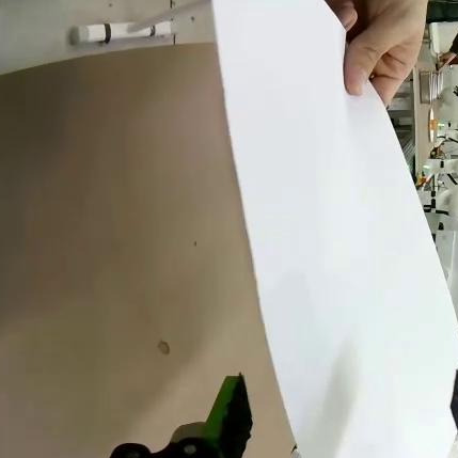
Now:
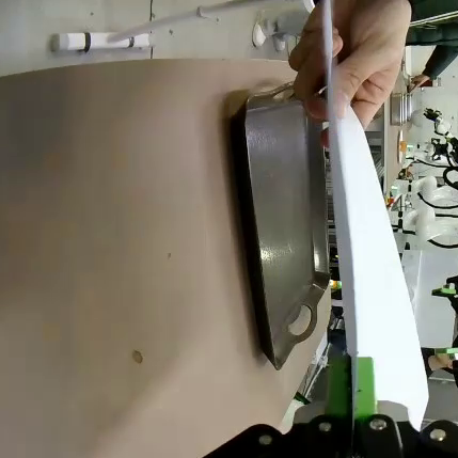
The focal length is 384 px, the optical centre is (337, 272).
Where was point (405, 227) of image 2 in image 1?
[438, 207]
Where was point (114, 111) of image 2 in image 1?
[130, 98]
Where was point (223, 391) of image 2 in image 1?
[253, 377]
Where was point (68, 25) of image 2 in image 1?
[86, 17]
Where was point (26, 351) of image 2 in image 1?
[46, 345]
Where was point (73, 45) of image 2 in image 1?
[93, 37]
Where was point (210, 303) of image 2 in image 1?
[239, 289]
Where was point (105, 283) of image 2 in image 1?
[127, 272]
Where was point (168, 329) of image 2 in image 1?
[194, 316]
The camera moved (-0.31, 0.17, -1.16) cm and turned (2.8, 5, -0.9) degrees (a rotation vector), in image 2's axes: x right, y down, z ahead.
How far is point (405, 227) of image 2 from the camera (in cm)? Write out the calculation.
Match in image 1: (438, 207)
Lens distortion: small
Without the rotation = (438, 207) rotated by (-2.8, -5, 0.9) degrees = (403, 228)
Parallax in x = 403 - 405 = -2 px, too small to triangulate
Depth ≈ 237.8 cm
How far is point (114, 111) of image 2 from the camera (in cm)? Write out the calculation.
Match in image 1: (130, 98)
Lens distortion: too large to triangulate
Depth ≈ 24.8 cm
